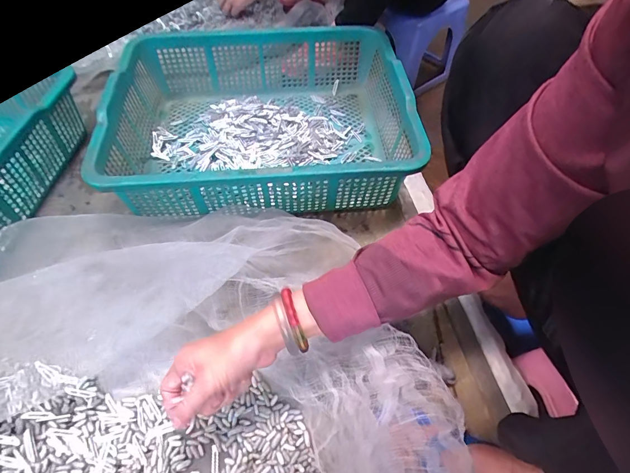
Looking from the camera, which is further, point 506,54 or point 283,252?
point 283,252

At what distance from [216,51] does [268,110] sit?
0.15 metres

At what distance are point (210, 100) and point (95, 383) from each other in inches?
21.44

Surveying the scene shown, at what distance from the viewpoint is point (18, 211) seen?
0.54m

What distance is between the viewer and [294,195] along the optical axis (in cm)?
54.3

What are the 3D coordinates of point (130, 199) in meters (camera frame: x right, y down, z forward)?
(-0.263, -0.053, 0.514)

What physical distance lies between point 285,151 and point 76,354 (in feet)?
1.39

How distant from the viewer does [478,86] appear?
0.31 metres

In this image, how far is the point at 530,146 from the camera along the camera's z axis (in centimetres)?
26.0

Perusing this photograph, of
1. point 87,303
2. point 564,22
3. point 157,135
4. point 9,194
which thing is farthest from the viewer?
point 157,135

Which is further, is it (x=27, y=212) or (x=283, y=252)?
(x=27, y=212)

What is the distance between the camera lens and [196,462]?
40.2 cm

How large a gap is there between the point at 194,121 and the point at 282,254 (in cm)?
38.1

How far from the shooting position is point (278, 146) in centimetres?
64.3

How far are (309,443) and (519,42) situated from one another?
44.1 cm

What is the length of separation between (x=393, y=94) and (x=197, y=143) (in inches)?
14.08

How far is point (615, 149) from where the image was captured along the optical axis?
218 mm

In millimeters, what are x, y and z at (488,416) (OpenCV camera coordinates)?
(209, 216, 432)

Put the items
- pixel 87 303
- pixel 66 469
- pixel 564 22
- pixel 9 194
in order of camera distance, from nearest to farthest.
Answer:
1. pixel 564 22
2. pixel 66 469
3. pixel 87 303
4. pixel 9 194

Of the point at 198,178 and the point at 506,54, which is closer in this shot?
the point at 506,54

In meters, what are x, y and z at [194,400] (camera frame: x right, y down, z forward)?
(-0.108, 0.146, 0.321)

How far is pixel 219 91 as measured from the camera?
72.7 cm

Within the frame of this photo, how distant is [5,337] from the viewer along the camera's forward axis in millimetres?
441
